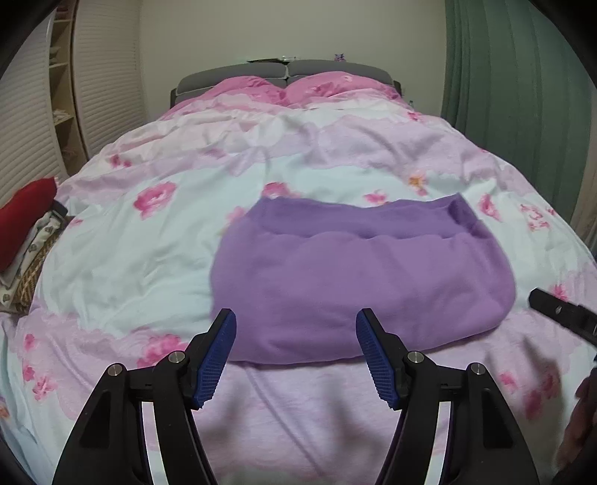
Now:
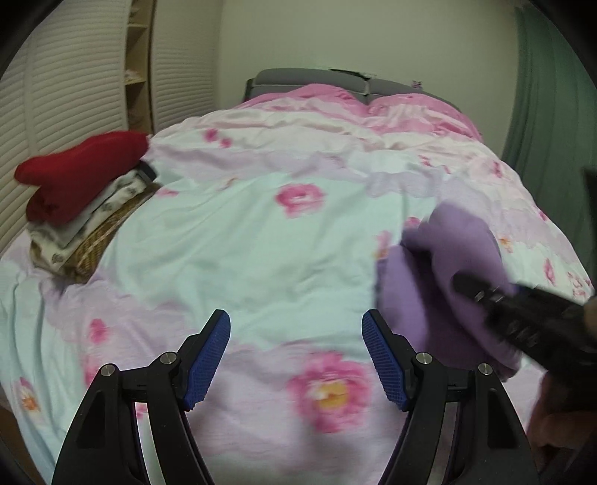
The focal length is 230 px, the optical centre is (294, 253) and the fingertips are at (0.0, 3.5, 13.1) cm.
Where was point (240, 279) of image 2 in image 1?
[107, 283]
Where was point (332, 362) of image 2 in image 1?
[169, 345]
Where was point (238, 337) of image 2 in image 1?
[102, 330]
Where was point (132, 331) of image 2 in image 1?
[53, 341]
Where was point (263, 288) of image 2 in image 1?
[120, 286]
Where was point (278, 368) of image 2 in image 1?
[127, 352]
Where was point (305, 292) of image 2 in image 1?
[150, 284]
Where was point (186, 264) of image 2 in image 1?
[77, 279]
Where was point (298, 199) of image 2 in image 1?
[154, 199]
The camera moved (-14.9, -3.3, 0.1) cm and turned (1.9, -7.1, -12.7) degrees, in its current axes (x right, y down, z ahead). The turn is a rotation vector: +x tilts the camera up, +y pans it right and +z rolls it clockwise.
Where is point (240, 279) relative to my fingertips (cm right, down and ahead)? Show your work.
Match in image 1: (107, 283)
Lens distortion: too large to triangulate
Depth ≈ 23.4 cm
Right of the camera ≈ -5.7 cm
Down from the camera ≈ 2.8 cm
Offset = (right, down, depth) - fingertips = (-5.7, 2.8, 23.4) - (0.0, 3.5, 13.1) = (-5.7, -0.7, 10.3) cm
Would the fingertips close on that exact spot? no
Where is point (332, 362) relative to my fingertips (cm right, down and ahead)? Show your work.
Match in image 1: (169, 345)
Lens distortion: too large to triangulate
Depth ≈ 19.3 cm
Right of the camera ≈ 3.5 cm
Down from the camera ≈ 10.1 cm
Offset = (right, down, depth) - fingertips = (3.5, 10.1, 19.3) - (0.0, 3.5, 13.1) = (3.5, 6.6, 6.2) cm
Would the fingertips close on that exact spot? no
